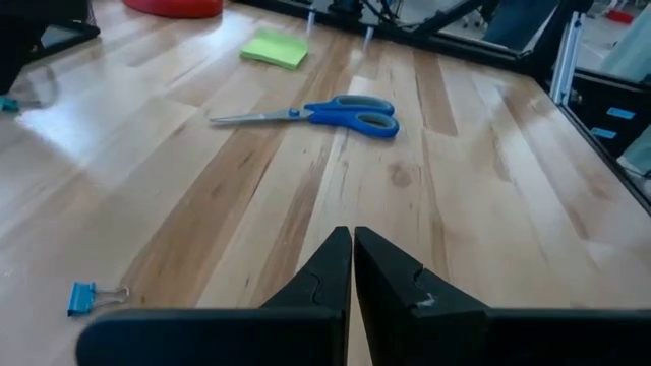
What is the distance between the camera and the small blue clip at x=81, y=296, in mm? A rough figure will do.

161 millimeters

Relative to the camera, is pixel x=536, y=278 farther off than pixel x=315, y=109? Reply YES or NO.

NO

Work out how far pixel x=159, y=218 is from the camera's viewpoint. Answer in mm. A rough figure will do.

208 millimeters

